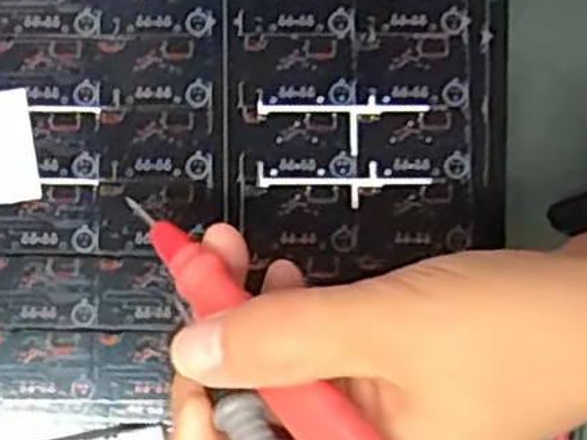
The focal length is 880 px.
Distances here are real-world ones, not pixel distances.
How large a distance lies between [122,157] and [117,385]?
0.074m

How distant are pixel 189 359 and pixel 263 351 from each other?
20 mm

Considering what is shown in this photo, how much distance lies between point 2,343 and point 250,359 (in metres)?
0.110

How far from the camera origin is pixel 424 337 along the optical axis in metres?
0.209

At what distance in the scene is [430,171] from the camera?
0.296m

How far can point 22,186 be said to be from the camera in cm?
27.9

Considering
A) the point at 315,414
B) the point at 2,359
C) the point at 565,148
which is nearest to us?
the point at 315,414

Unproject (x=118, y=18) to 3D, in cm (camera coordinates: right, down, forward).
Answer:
(-5.8, -6.7, 28.8)

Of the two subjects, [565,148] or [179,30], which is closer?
[179,30]

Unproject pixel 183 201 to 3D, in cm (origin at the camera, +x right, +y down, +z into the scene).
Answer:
(-3.6, -0.6, 28.6)

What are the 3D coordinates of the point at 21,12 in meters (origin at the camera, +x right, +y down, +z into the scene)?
(-0.090, -0.069, 0.284)

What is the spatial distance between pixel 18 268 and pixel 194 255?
0.252 feet

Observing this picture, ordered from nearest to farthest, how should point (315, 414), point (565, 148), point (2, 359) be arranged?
point (315, 414) → point (2, 359) → point (565, 148)

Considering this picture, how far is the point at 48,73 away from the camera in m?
0.283

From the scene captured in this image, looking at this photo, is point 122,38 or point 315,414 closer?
point 315,414

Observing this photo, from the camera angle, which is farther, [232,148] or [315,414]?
[232,148]

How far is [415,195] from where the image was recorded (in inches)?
11.62

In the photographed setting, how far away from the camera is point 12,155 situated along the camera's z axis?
27.9cm

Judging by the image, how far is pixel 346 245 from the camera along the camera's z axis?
292 millimetres

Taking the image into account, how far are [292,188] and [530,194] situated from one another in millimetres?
87

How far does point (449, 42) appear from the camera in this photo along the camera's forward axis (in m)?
0.299

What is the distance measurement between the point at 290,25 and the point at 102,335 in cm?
12.0

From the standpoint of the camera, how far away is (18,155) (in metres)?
0.279
